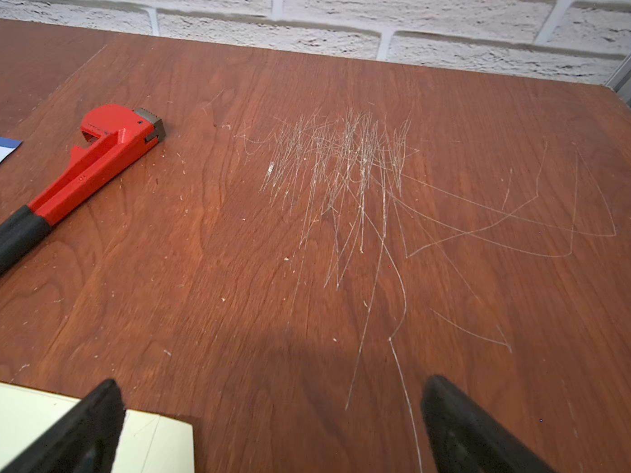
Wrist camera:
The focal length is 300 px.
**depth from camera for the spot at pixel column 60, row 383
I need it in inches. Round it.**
Roughly 6 inches from the viewpoint.

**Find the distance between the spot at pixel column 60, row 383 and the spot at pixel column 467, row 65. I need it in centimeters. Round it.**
roughly 50 centimeters

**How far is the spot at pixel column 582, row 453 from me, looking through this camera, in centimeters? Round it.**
Close to 17 centimeters.

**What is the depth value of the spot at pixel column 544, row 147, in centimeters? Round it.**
Around 30 centimeters.

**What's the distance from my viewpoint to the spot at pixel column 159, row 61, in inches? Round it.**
The depth is 13 inches.

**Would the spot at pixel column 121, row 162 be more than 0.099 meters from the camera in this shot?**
Yes.

